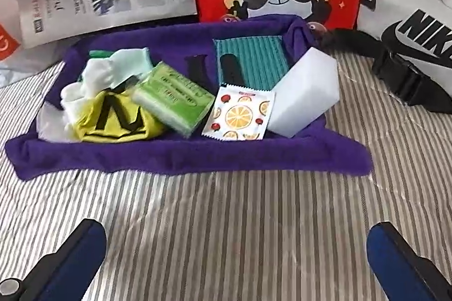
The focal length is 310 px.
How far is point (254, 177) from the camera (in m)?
0.292
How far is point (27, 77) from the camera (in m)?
0.443
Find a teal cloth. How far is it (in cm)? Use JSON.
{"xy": [253, 63], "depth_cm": 36.6}
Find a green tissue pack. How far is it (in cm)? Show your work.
Position in the image: (176, 97)
Edge pixels: (142, 79), (204, 118)
Apparent size = √((204 − 142)² + (118 − 79)²) = 73 px
Physical size ≈ 7.8 cm
Depth = focal length × physical size / apparent size = 310 × 7.8 / 73 = 33.1 cm
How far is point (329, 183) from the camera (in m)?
0.281
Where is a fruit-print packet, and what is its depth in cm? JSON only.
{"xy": [240, 114], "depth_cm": 31.5}
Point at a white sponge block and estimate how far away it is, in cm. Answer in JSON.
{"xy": [306, 88], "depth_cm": 25.7}
